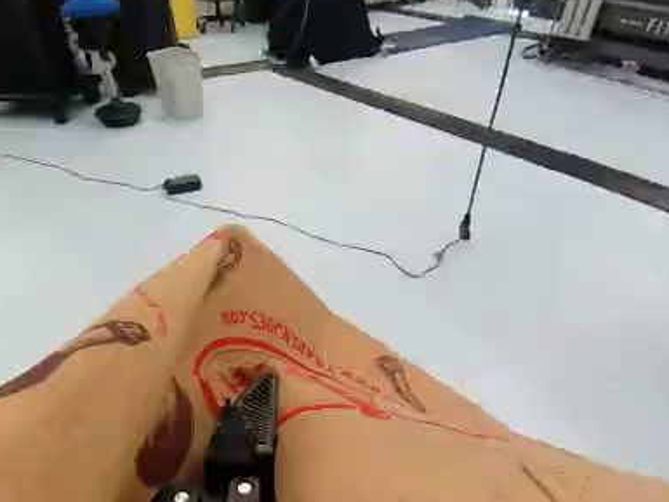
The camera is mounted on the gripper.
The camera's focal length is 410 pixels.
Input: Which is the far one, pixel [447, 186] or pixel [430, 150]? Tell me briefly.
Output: Pixel [430, 150].
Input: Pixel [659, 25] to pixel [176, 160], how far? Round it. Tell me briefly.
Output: Roughly 4.7 meters in a straight line.
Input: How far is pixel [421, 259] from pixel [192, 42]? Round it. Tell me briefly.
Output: Just about 4.9 meters.
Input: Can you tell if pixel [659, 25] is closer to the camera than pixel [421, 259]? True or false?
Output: False.
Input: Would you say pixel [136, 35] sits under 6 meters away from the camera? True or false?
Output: True.
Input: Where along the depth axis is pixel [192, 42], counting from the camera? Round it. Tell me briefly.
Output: Maybe 5.4 meters.
